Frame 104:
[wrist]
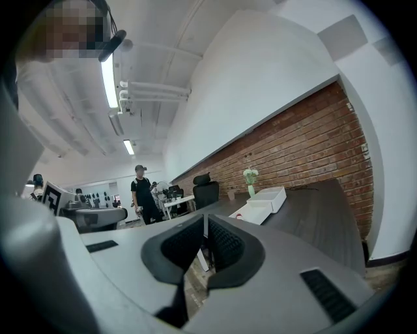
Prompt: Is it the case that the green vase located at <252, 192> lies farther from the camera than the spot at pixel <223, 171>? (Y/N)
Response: N

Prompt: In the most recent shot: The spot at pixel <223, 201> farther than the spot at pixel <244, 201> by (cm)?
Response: Approx. 21 cm

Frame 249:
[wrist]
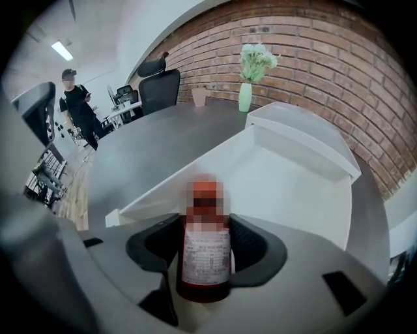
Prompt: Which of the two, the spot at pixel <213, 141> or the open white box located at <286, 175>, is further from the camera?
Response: The spot at pixel <213, 141>

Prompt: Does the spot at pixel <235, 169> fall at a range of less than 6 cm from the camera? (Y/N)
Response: N

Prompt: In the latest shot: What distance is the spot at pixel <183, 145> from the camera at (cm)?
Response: Approx. 24 cm

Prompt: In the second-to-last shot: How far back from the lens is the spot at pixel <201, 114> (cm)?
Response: Approx. 157 cm

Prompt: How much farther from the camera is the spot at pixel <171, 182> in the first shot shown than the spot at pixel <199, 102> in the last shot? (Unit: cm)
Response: 396 cm

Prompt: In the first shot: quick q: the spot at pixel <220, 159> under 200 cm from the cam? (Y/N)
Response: Y

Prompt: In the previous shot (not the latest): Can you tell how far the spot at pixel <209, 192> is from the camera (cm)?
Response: Approx. 146 cm

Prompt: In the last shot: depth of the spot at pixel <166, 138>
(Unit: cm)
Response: Approx. 28 cm

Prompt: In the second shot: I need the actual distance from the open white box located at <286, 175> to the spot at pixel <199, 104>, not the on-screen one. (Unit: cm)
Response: Approx. 57 cm

